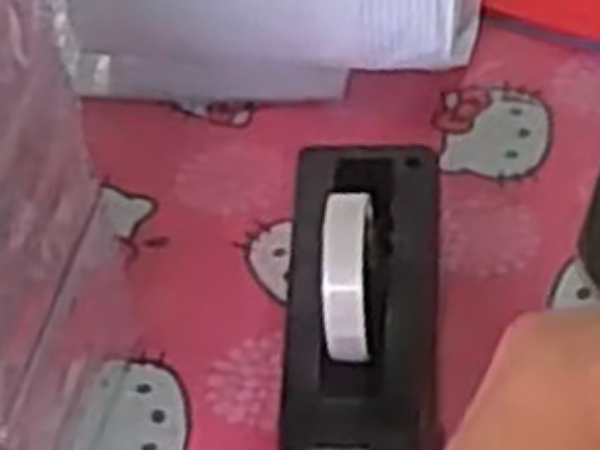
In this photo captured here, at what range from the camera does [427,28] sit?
34.80 inches

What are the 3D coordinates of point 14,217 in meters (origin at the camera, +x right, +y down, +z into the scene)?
(-0.127, -0.004, 0.645)

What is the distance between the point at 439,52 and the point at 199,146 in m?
0.168

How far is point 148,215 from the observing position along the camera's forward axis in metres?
0.894

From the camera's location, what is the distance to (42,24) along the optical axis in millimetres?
636

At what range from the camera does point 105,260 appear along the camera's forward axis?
760 mm

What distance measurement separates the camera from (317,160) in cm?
76.8

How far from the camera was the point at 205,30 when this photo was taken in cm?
94.0

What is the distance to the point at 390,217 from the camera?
749 mm

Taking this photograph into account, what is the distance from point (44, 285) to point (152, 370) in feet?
0.466

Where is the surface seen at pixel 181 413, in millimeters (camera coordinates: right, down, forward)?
(-64, 102, 796)

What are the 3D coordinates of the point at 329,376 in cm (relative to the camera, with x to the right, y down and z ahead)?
(1.4, 7.3, 70.3)

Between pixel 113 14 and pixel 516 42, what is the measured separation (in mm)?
269

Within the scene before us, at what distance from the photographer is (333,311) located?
70.2 cm

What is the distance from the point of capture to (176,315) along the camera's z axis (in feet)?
2.756
